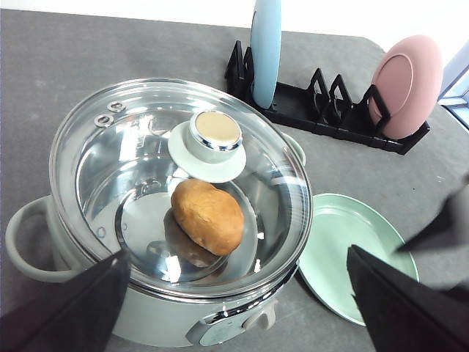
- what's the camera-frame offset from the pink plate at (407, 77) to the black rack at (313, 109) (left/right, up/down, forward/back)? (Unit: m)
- Left 0.160 m, down 0.045 m, forward 0.071 m
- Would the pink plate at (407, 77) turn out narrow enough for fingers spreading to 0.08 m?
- No
